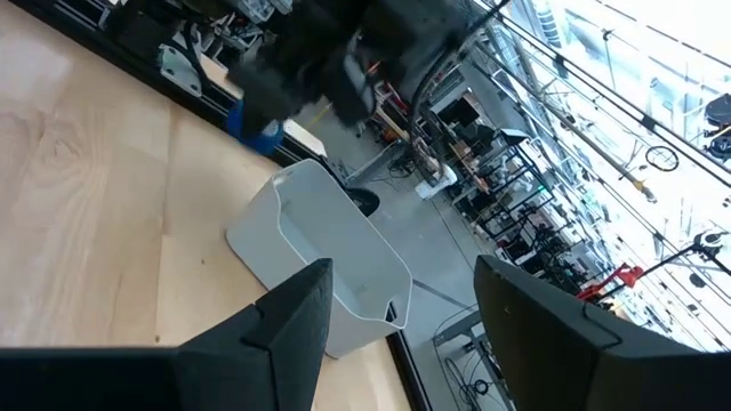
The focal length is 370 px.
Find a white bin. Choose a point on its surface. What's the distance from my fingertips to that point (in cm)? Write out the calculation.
Where the fingertips would meet: at (403, 270), depth ≈ 10.9 cm
White bin: at (300, 224), depth ≈ 47.1 cm
Ahead = object depth - fingertip depth = 47.1 - 10.9 = 36.2 cm
Right of the fingertips ≈ -9.6 cm
Down from the fingertips ≈ 0.3 cm
Straight-line distance = sqrt(ahead^2 + right^2 + down^2) = sqrt(36.2^2 + (-9.6)^2 + 0.3^2) = 37.5 cm
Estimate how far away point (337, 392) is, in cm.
35.2
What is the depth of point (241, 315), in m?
0.069
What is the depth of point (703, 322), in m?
3.373
